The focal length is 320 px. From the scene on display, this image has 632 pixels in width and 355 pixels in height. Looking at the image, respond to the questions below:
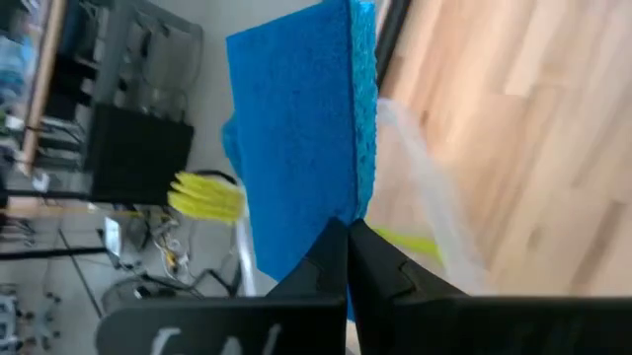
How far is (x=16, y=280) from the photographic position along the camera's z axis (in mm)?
3589

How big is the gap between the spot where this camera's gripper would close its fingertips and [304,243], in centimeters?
2.0

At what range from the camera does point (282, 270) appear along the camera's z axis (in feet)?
0.440

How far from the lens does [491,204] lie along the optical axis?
0.993ft

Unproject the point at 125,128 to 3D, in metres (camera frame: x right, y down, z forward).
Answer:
(-1.218, -0.330, 2.007)

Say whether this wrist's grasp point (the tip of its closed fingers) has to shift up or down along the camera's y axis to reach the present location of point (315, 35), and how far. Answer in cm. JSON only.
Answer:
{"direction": "up", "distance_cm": 6.4}

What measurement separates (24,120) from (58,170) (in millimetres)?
488

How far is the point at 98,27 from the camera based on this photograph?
263.3 cm

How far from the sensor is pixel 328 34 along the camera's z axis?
0.310ft

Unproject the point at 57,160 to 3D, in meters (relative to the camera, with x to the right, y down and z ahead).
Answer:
(-1.754, -0.138, 2.127)

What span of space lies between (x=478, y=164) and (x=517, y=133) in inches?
1.71

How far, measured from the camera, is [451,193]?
0.326 metres

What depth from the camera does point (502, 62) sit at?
31.1 centimetres

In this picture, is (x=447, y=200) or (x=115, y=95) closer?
(x=447, y=200)

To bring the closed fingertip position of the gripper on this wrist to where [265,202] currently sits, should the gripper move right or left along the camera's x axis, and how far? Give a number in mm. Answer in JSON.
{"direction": "left", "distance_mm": 32}

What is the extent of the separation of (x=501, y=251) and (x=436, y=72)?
0.198 meters

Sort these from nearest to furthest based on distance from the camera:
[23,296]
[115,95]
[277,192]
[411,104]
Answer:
[277,192] < [411,104] < [115,95] < [23,296]

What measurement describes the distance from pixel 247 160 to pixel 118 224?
9.236ft

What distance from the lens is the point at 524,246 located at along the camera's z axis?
0.282 meters

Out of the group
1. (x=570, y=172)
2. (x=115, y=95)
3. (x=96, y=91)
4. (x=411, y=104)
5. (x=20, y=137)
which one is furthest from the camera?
(x=115, y=95)

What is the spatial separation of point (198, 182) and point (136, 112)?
2119 mm

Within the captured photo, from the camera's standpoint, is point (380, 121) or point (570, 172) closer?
point (570, 172)

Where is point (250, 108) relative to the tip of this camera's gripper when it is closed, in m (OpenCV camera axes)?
(-0.036, -0.047, 0.014)

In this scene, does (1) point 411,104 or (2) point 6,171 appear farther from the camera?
(2) point 6,171

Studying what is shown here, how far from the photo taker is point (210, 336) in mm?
35

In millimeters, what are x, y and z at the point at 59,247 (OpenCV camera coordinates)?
(-2739, 703, 3347)

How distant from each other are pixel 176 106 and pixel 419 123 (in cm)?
246.9
